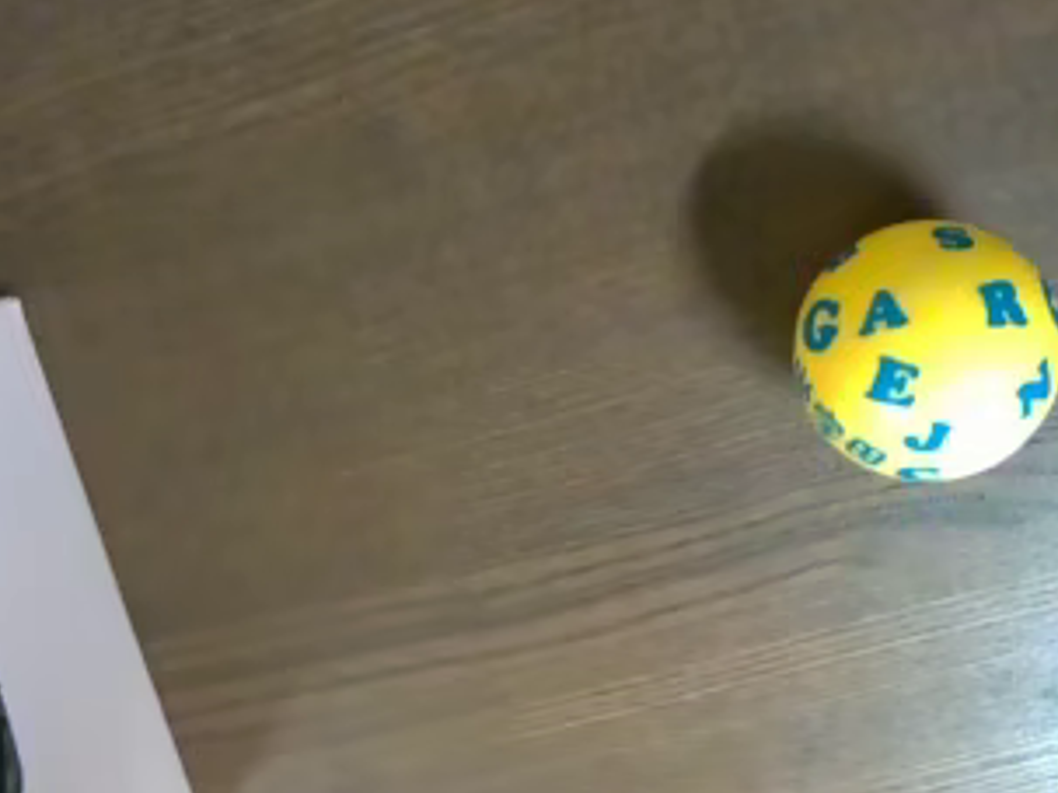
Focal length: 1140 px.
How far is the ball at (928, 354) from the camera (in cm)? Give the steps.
Real span ≈ 6.2 cm
Edges: (928, 221), (928, 480)
Apparent span = 480 - 221 = 259 px
Distance = focal length · real span / apparent span = 1140 · 6.2 / 259 = 27.3 cm
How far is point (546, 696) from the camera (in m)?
0.349
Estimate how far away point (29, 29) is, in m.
0.329
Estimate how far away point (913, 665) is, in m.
0.339
